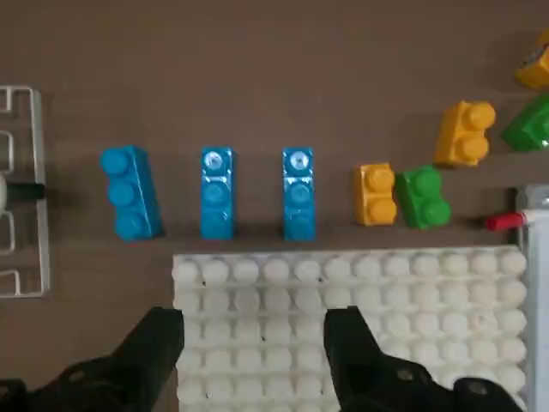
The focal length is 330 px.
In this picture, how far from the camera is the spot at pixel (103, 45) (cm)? 36.5 centimetres
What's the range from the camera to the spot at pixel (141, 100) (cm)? 36.9 centimetres
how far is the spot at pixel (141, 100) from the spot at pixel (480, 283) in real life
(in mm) 421 millimetres
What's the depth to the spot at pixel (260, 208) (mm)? 377 millimetres
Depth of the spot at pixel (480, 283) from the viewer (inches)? 13.9 inches
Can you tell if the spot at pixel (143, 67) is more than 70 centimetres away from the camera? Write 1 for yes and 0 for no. 0
